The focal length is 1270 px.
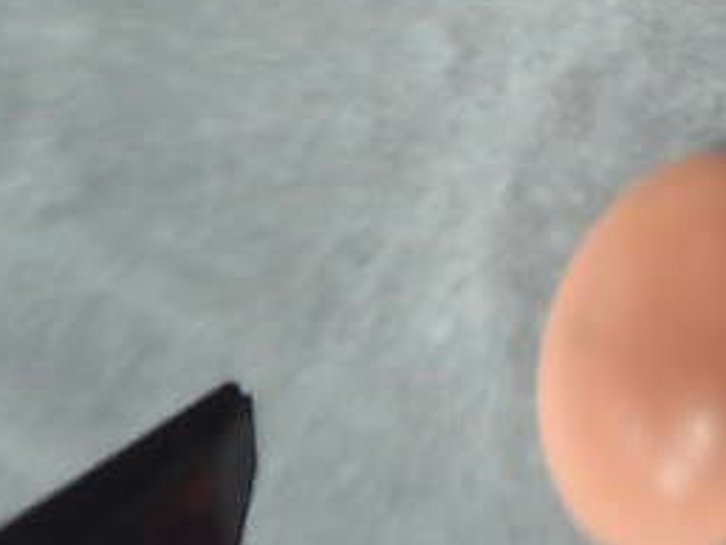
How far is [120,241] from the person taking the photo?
0.801 feet

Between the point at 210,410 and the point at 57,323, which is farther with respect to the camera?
the point at 57,323

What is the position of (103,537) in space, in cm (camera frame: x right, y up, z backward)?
(-1.8, -1.8, -9.8)

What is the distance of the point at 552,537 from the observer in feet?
0.680

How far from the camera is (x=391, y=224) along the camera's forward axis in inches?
8.88

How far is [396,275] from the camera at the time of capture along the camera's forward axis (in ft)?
0.734

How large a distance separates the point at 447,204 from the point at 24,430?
0.085 m

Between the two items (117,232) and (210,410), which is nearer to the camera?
(210,410)

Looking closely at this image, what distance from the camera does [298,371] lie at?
8.95 inches

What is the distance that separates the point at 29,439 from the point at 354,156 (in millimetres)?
75

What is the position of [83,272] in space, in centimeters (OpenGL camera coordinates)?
(-5.0, 0.1, -24.6)

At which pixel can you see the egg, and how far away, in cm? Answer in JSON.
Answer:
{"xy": [693, 357], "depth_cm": 16.9}

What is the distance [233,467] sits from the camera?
0.401 ft

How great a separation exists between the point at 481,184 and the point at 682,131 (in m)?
0.036

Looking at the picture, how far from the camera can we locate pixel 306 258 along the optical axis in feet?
0.756

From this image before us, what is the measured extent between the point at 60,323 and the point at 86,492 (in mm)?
144

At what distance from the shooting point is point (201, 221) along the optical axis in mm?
239
